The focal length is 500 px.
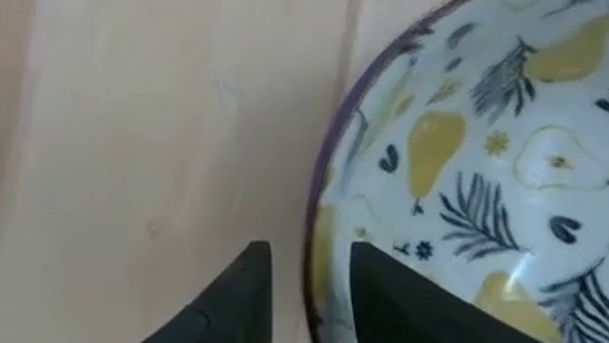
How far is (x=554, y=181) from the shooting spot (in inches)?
5.56

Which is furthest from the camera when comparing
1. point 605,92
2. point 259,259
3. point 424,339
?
point 605,92

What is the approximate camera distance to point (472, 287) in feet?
0.465

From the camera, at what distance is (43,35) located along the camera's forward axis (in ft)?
0.447

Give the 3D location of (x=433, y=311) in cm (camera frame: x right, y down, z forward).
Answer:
(1.9, 2.0, 7.4)

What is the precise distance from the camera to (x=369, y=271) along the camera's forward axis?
0.092 meters

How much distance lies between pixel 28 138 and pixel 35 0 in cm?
4.0

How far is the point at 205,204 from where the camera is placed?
0.145 m

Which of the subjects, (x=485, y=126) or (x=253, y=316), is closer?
(x=253, y=316)

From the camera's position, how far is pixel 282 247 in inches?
5.91

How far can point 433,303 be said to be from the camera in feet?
0.251

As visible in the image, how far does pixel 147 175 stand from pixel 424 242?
0.262 ft

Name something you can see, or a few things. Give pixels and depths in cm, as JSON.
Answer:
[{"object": "patterned bowl", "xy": [568, 186], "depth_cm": 14.1}]

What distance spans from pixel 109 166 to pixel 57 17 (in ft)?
0.148

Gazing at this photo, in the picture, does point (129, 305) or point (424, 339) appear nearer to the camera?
point (424, 339)

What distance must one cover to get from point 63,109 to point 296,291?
87mm

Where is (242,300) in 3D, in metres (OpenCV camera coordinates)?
(-0.010, 0.020, 0.075)

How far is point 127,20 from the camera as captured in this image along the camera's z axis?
14.1 cm
